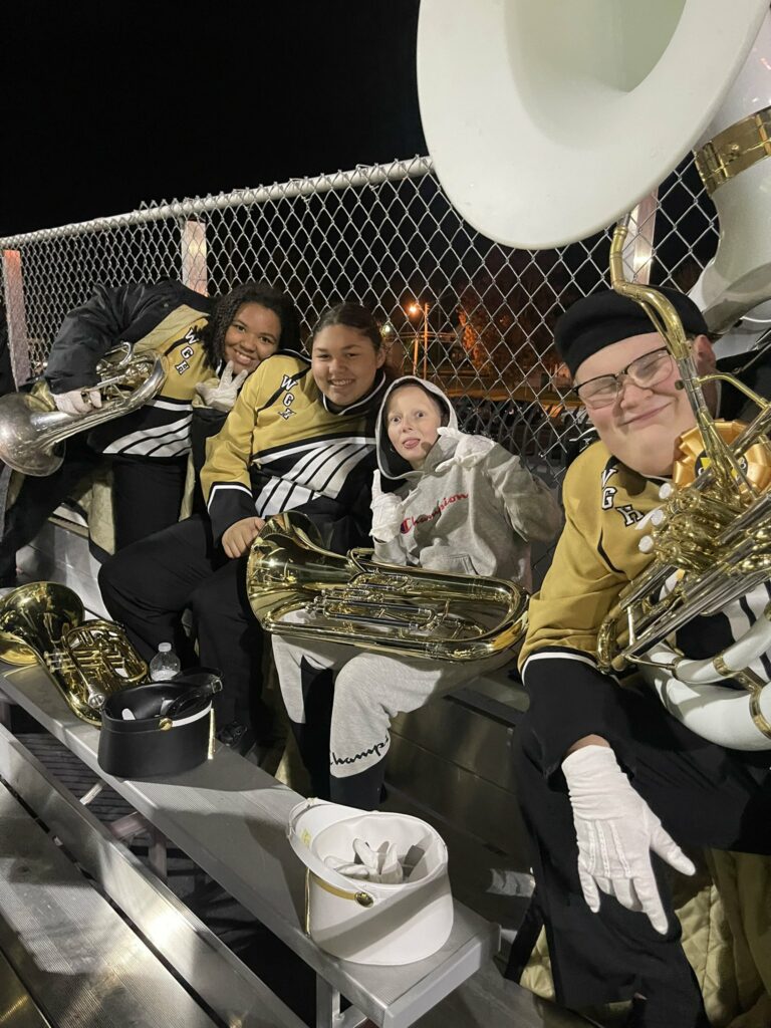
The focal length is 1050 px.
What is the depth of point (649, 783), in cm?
140.0
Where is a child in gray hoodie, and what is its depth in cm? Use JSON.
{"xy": [413, 530], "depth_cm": 194.8}
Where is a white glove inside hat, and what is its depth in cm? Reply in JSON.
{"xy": [370, 863], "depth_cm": 141.5}
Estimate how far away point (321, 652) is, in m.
1.965
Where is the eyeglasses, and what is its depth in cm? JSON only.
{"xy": [632, 371], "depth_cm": 141.4}
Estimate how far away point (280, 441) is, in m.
2.311
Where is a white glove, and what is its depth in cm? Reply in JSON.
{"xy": [617, 836], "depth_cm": 133.3}
